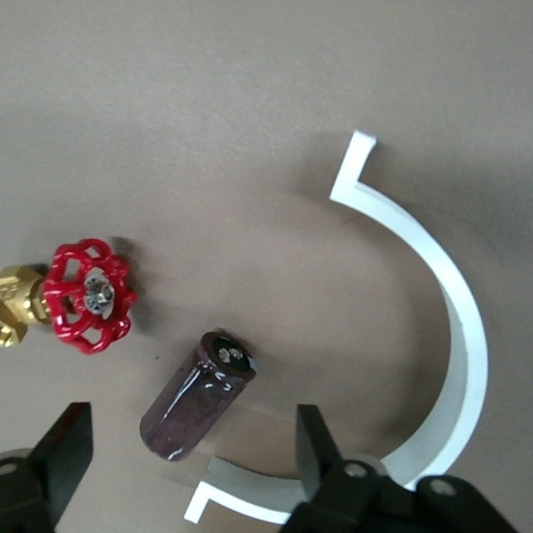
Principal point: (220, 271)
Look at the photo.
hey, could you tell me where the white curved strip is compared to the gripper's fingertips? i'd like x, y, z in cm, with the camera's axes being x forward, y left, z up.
1.0, -10.6, 3.7
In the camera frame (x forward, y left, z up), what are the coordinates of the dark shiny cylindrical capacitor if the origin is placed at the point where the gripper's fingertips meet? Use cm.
2.6, -0.1, 0.8
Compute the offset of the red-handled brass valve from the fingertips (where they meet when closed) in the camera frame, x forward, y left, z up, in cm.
0.9, 5.4, 5.1
